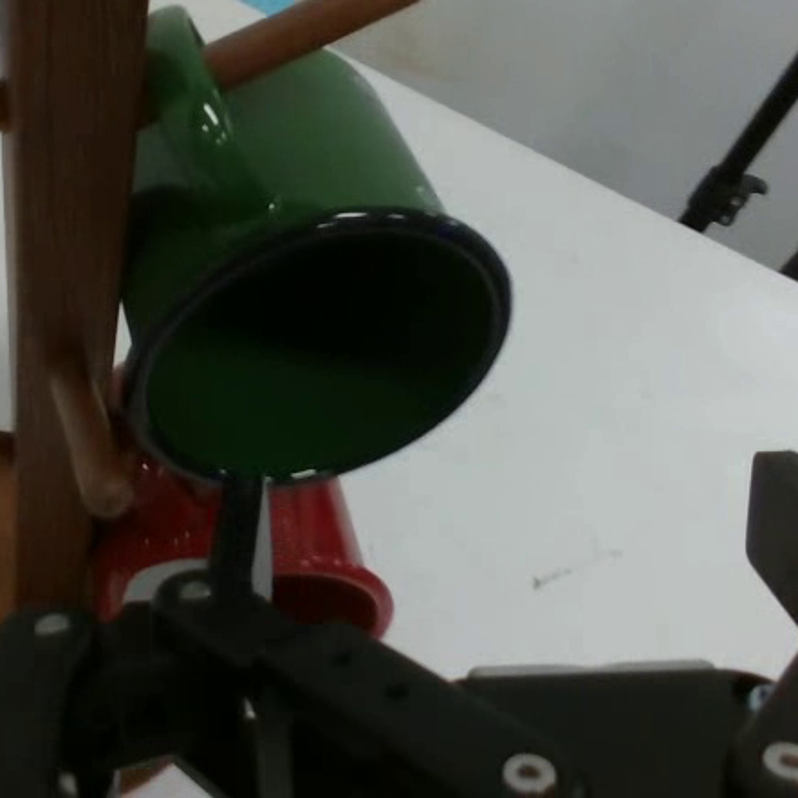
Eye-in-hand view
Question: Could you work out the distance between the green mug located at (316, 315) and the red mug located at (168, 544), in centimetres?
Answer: roughly 8.1 cm

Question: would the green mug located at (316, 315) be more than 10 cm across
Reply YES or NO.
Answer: NO

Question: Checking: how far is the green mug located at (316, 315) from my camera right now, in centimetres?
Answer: Somewhere near 29.5 cm.

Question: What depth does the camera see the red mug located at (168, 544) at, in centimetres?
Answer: 31.6 cm from the camera.

